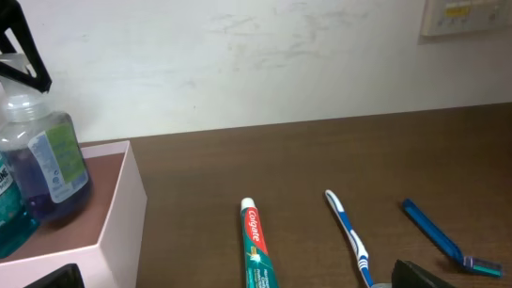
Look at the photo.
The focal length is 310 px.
If the gripper sweeps from the far right of the camera view to the far left, does it pass the blue razor at [479, 266] before or after passing its current position? before
Where should a highlight box go to cover the blue razor at [479, 266], left or right? right
